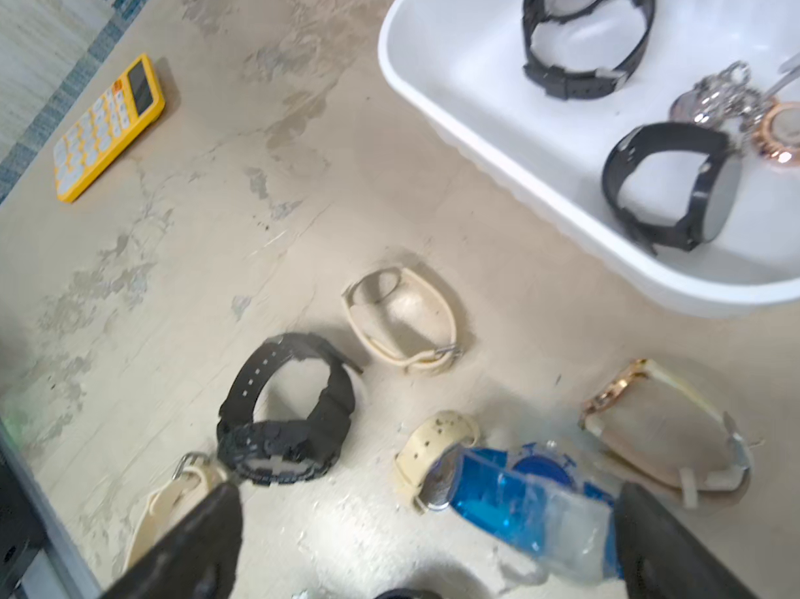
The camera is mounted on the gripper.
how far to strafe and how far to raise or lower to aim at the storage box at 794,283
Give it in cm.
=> right by 11.7 cm and up by 1.9 cm
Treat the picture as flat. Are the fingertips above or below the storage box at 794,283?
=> below
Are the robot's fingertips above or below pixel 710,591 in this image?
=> above
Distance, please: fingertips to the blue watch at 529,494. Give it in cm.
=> 5.9 cm
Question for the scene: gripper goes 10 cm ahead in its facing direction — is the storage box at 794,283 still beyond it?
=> no
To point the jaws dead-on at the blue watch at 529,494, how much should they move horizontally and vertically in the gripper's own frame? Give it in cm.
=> right by 3.1 cm and down by 3.7 cm
